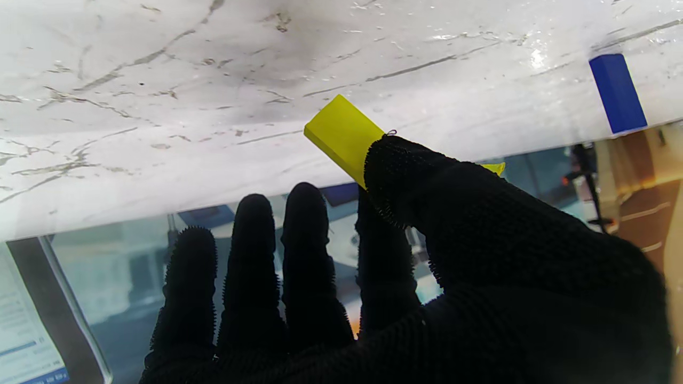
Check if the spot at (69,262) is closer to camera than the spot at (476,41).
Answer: nope
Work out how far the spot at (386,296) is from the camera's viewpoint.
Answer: 11.3 centimeters from the camera.
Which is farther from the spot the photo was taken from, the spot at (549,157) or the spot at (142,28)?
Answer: That would be the spot at (549,157).
